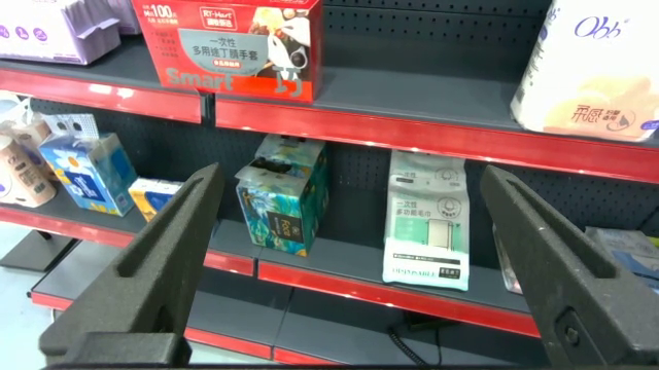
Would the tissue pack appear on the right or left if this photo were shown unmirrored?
right
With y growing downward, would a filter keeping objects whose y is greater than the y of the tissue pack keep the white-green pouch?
yes
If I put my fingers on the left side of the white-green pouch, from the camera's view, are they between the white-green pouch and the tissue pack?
no
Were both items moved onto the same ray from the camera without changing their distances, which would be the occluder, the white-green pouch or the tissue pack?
the tissue pack
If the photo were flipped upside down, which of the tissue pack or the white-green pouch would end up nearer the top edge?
the white-green pouch
